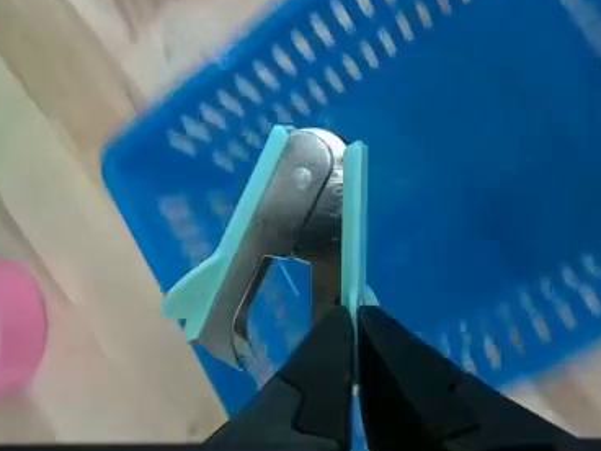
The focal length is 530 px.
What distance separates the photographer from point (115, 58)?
0.229m

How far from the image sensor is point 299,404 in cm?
6.5

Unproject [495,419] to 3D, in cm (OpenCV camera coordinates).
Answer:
(2.4, 2.3, 6.2)

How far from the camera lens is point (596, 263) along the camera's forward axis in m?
0.163

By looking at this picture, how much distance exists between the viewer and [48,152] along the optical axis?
241mm

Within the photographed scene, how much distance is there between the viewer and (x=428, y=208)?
0.183 m

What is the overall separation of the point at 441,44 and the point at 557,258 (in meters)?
0.082

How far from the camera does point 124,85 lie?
8.96 inches

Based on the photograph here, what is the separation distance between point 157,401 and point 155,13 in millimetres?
161

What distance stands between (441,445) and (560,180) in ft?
0.445

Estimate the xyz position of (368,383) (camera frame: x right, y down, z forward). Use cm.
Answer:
(1.2, 2.7, 9.1)

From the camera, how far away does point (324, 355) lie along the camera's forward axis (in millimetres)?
80

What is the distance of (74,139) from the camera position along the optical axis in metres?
0.236

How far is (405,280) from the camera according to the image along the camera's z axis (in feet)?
0.607

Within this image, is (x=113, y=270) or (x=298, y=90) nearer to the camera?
(x=298, y=90)

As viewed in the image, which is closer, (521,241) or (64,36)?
(521,241)

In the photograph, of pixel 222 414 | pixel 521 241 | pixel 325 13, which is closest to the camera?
pixel 325 13

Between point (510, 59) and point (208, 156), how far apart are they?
0.105 m

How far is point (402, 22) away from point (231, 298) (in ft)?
0.351

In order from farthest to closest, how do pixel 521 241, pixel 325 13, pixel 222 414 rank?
pixel 222 414, pixel 521 241, pixel 325 13

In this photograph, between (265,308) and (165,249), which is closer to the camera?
(165,249)

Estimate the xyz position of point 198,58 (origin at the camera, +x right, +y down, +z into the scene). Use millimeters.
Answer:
(-41, -67, 216)

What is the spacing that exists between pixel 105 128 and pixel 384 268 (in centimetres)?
13.4
